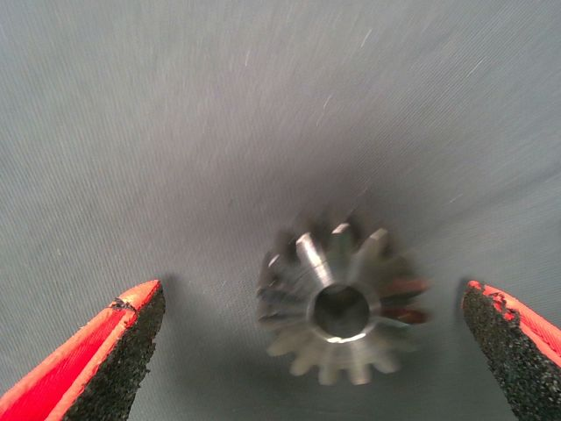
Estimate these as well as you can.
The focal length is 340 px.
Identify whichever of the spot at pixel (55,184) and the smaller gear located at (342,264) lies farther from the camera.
spot at pixel (55,184)

